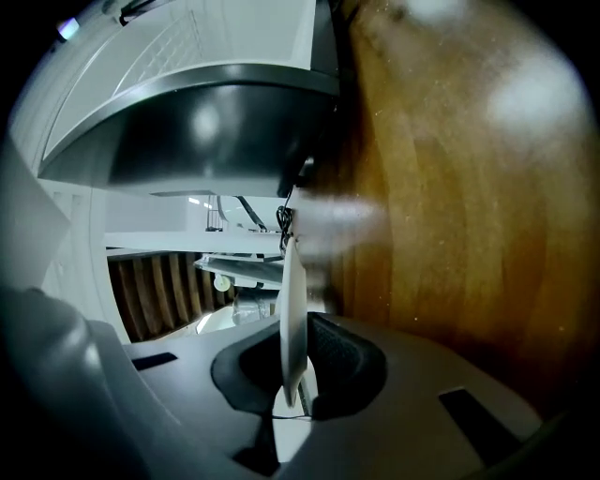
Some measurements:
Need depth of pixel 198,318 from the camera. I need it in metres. about 2.50 m
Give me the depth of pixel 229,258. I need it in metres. about 1.19 m
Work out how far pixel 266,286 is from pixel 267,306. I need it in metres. about 0.41 m
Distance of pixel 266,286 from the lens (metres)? about 2.31 m
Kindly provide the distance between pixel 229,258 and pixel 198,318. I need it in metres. about 2.55 m
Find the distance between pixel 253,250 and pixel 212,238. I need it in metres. about 0.41 m
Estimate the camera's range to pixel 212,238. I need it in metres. about 1.20 m
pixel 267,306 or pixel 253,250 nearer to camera pixel 253,250
